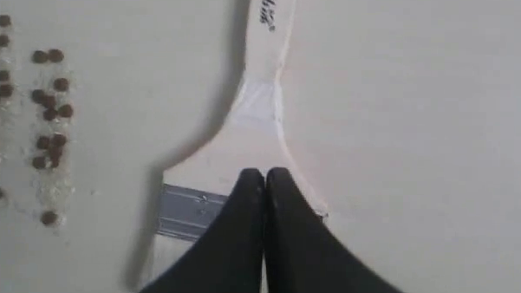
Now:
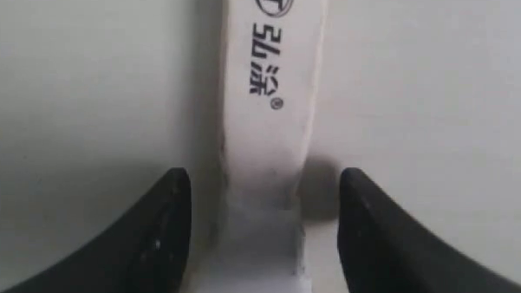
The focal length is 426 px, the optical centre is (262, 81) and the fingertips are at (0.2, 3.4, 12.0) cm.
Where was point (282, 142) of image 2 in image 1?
[272, 48]
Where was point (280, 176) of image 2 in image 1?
[270, 66]
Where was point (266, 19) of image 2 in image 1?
out of view
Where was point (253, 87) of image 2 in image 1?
[261, 19]
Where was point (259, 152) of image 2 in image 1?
[261, 51]
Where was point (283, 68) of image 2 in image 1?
[276, 11]
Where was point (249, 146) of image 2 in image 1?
[256, 48]
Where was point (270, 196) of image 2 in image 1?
[265, 76]
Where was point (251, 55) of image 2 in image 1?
[262, 3]
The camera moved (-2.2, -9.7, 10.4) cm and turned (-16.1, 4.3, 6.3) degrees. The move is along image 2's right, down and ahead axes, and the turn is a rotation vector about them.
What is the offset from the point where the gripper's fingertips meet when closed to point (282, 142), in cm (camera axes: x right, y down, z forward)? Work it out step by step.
Match in image 1: (272, 48)
Lens distortion: small
Without the rotation = (272, 48) rotated by (16.1, -4.3, -6.3) degrees = (229, -78)
Shift in y = -78 - 142 = -220 px
Pixels from centre = -78 - 81 = -159 px
Depth = (focal length * move down - pixels from centre * move ahead) / shift = (426 * (-9.7) - (-159) * 10.4) / (-220) = (-4132.2 - (-1653.6)) / (-220) = -2478.6 / (-220) = 11.3 cm
Right of the camera = (x - centre x) * depth / focal length = (282 - 262) * 11.3 / 426 = 0.5 cm
Down from the camera = (y - centre y) * depth / focal length = (142 - 81) * 11.3 / 426 = 1.6 cm
From the fingertips = (right, down, depth) - fingertips = (0.5, 1.6, 11.3) - (0.2, 3.4, 12.0) = (0.3, -1.8, -0.7) cm
Would the fingertips close on that exact spot? no
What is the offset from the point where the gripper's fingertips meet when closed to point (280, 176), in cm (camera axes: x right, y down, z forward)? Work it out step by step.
Match in image 1: (270, 66)
Lens distortion: small
Without the rotation = (270, 66) rotated by (16.1, -4.3, -6.3) degrees = (229, -57)
Shift in y = -57 - 176 = -233 px
Pixels from centre = -57 - 81 = -138 px
Depth = (focal length * move down - pixels from centre * move ahead) / shift = (426 * (-9.7) - (-138) * 10.4) / (-233) = (-4132.2 - (-1435.2)) / (-233) = -2697 / (-233) = 11.6 cm
Right of the camera = (x - centre x) * depth / focal length = (280 - 262) * 11.6 / 426 = 0.5 cm
Down from the camera = (y - centre y) * depth / focal length = (176 - 81) * 11.6 / 426 = 2.6 cm
From the fingertips = (right, down, depth) - fingertips = (0.5, 2.6, 11.6) - (0.2, 3.4, 12.0) = (0.3, -0.8, -0.4) cm
Would the fingertips close on that exact spot? yes
